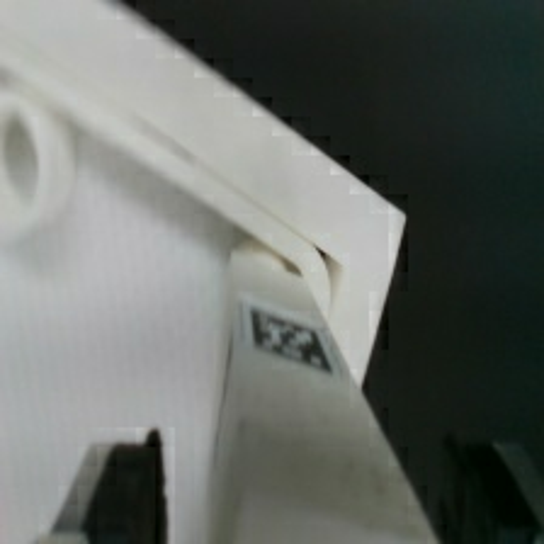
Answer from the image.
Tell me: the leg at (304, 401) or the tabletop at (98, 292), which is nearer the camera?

the leg

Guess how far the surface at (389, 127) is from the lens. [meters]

0.181 meters

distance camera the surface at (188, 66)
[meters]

0.144 meters

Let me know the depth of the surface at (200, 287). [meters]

0.178 meters

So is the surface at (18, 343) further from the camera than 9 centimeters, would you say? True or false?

true

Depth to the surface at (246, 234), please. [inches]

7.0 inches

